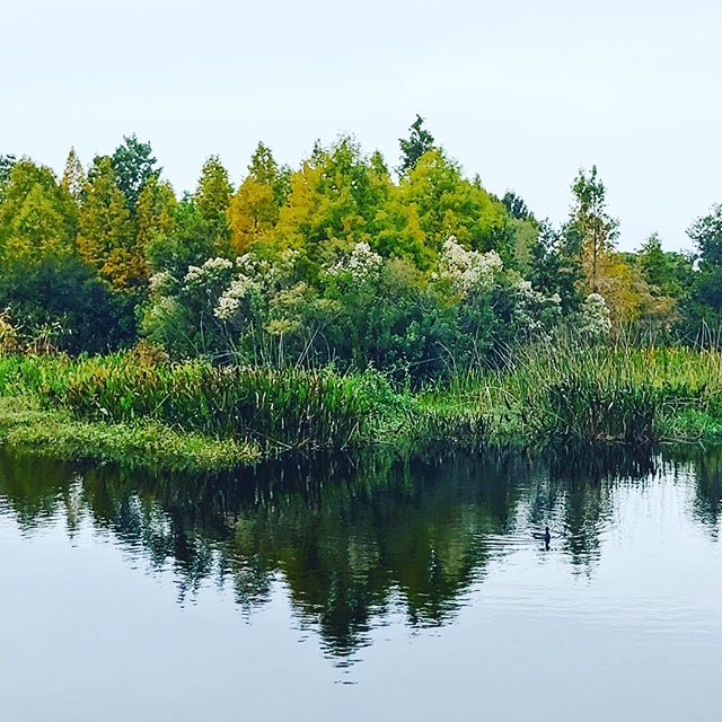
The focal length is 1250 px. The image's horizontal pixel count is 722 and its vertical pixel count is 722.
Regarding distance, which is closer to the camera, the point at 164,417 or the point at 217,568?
the point at 217,568

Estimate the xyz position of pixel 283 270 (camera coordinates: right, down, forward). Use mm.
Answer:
(-1609, -1891, 25984)

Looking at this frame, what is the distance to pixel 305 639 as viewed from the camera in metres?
10.2

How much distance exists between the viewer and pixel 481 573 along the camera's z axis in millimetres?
12234

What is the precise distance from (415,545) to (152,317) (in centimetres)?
1527

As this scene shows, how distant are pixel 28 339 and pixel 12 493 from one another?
47.0 feet

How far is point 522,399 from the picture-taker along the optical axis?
829 inches

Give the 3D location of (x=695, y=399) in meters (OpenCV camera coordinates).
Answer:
(5.96, 0.69, 22.23)

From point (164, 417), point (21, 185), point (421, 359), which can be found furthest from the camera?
point (21, 185)

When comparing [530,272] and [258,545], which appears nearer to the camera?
[258,545]

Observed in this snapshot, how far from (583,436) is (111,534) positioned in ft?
29.7

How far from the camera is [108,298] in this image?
105 feet

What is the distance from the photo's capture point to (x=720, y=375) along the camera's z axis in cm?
2247

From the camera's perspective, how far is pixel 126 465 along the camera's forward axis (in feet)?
60.1

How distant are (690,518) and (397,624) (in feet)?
18.9

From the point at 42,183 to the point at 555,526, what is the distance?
82.2 feet

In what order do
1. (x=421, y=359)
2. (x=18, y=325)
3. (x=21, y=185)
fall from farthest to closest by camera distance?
(x=21, y=185), (x=18, y=325), (x=421, y=359)

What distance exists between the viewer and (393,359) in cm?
2406

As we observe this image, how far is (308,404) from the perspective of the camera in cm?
1916

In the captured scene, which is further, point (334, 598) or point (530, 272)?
point (530, 272)

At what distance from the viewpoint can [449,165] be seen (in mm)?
30172

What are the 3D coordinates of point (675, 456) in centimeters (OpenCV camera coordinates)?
(498, 151, 1978)

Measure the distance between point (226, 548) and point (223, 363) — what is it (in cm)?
1231
